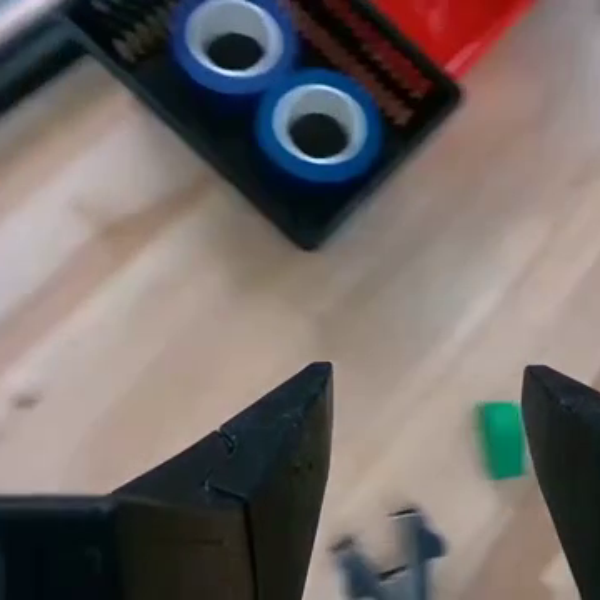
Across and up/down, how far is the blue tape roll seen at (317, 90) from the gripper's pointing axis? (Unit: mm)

44 mm to the left, then 64 mm up.

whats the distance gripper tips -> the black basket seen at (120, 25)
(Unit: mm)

~255 mm.

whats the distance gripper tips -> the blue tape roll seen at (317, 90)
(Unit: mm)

~215 mm.

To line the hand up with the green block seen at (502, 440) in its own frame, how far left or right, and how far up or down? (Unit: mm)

50 mm to the right, then 103 mm down.

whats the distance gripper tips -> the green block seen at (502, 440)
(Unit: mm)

~179 mm.

